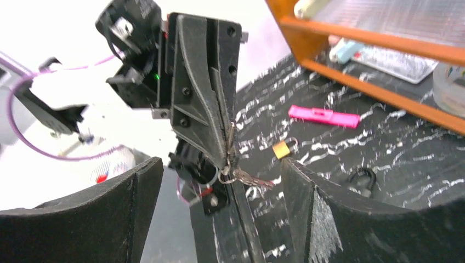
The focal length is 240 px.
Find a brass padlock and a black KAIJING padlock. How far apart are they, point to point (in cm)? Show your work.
Brass padlock: at (281, 150), depth ~ 53.2 cm
Black KAIJING padlock: at (365, 173), depth ~ 41.4 cm
Gap in the image plane ~ 12.8 cm
Depth gap = 53.2 - 41.4 = 11.8 cm
Distance = sqrt(gap in the image plane**2 + depth gap**2) = sqrt(12.8**2 + 11.8**2) = 17.4 cm
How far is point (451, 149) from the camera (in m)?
0.363
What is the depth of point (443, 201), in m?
0.334
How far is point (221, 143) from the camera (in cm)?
17.6
